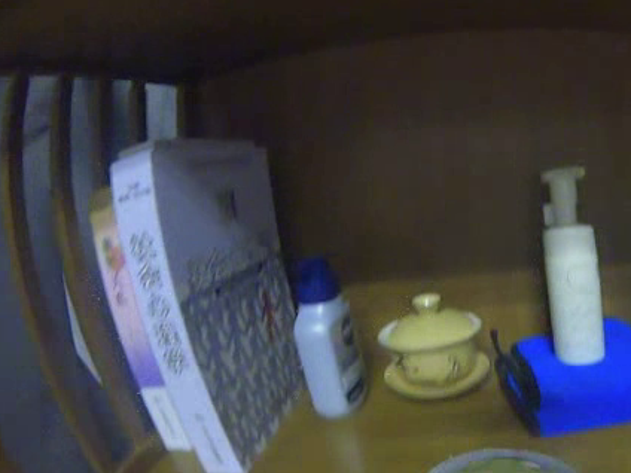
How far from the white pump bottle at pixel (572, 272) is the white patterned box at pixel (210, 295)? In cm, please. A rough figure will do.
26 centimeters
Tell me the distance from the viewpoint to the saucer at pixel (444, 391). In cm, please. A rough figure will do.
34 centimeters
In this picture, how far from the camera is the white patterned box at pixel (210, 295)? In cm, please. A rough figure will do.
33 centimeters
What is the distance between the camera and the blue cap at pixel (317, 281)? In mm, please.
351 millimeters
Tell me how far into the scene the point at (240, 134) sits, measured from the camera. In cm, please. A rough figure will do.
50 centimeters
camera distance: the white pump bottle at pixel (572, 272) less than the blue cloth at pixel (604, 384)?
No
